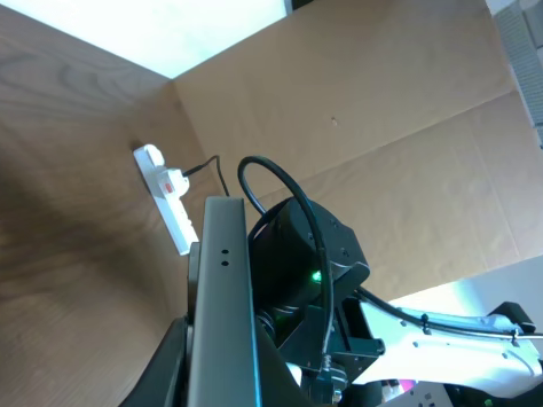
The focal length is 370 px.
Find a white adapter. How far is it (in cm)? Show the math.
Position in the image: (168, 184)
Edge pixels: (157, 204), (187, 189)
Apparent size = √((187 - 157)² + (204 - 189)²) = 34 px
Actual size ≈ 6.0 cm
Depth = focal length · actual size / apparent size = 370 · 6.0 / 34 = 65.3 cm
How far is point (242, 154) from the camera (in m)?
1.040
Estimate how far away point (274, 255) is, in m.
0.215
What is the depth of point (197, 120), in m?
1.059
